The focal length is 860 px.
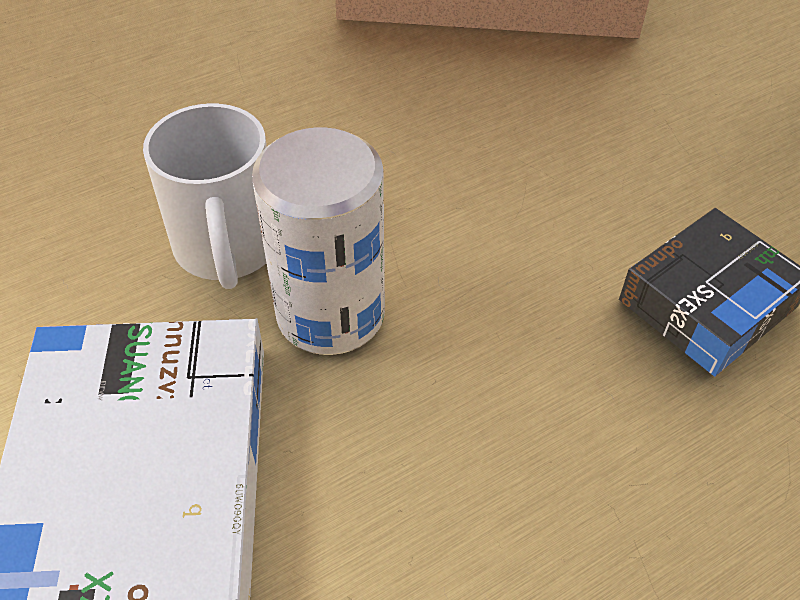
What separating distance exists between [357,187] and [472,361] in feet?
0.46

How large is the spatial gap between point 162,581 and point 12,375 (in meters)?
0.18

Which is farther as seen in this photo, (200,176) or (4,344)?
(200,176)

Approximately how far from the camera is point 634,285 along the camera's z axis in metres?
0.52

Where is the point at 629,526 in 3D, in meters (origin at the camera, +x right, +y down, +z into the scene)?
(0.118, 0.116, 0.443)

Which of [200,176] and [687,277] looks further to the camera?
[200,176]

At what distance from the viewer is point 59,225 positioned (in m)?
0.57

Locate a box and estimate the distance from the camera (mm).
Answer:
[713,290], 502 mm

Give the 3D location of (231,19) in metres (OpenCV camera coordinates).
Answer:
(-0.141, -0.235, 0.723)

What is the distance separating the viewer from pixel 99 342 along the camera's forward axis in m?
0.47

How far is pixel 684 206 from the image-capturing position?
1.929 ft

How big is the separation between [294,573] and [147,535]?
0.07 m

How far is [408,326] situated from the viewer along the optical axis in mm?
522

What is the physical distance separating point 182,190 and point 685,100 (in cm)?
39.3

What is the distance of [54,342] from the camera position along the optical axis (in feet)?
1.55

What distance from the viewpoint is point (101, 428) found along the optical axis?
1.438 ft

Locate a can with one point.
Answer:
(323, 237)

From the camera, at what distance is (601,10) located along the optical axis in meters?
0.69

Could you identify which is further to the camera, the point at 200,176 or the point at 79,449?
the point at 200,176
